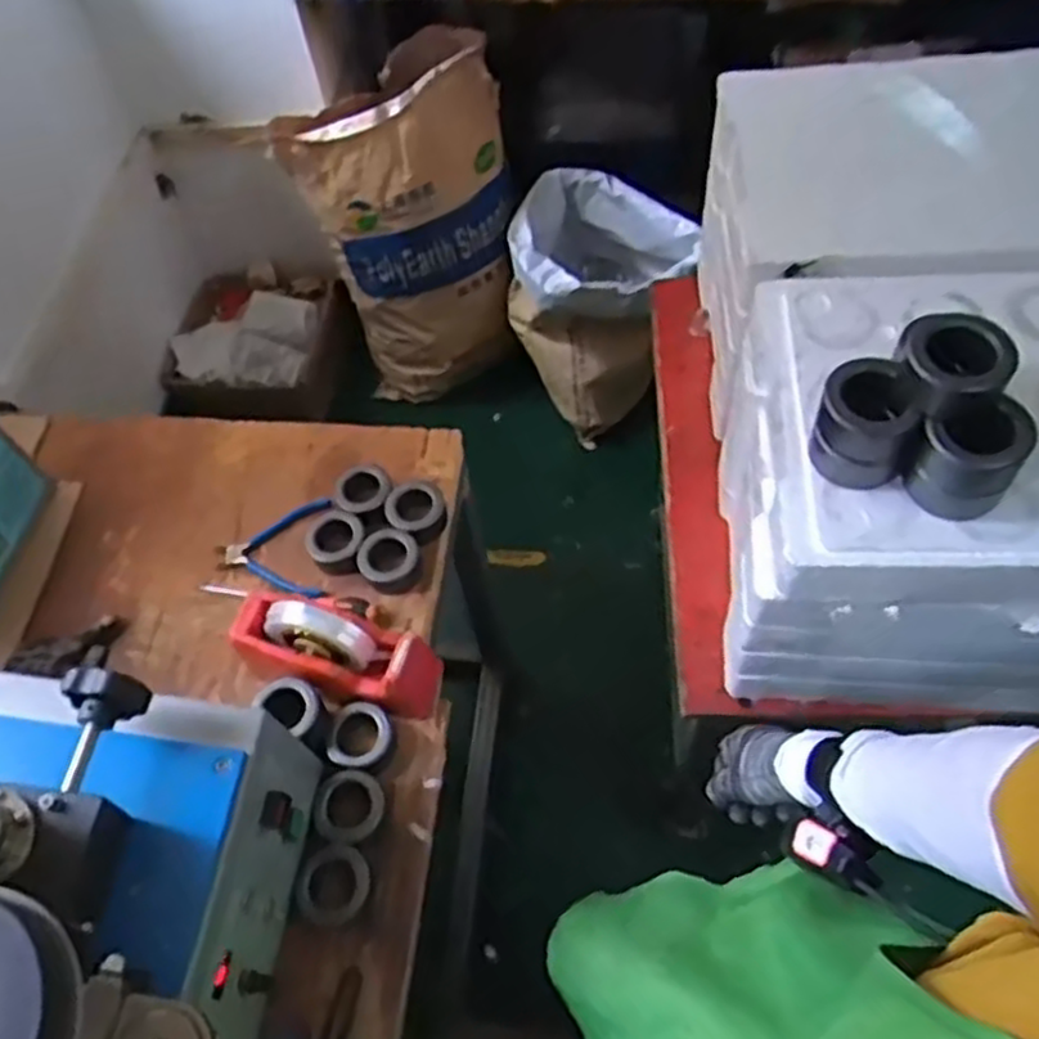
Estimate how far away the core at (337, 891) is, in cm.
81.1
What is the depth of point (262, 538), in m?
1.03
